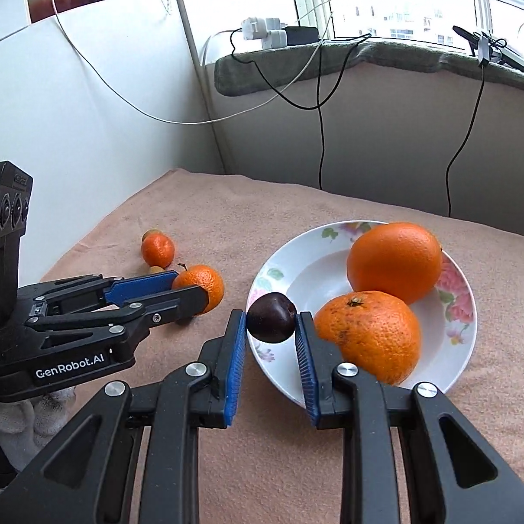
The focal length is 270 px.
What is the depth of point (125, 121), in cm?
38.0
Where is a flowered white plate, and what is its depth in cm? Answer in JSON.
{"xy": [308, 270], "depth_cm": 23.6}
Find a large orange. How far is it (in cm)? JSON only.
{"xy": [396, 258], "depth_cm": 16.8}
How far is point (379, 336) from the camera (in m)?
0.126
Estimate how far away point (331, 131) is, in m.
0.414
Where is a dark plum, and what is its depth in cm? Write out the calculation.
Pixel: (271, 313)
Endpoints: (268, 342), (273, 292)
Apparent span = √((273 - 268)² + (342 - 292)²) = 50 px
Actual span ≈ 2.3 cm
Depth = focal length × actual span / apparent span = 270 × 2.3 / 50 = 12.4 cm
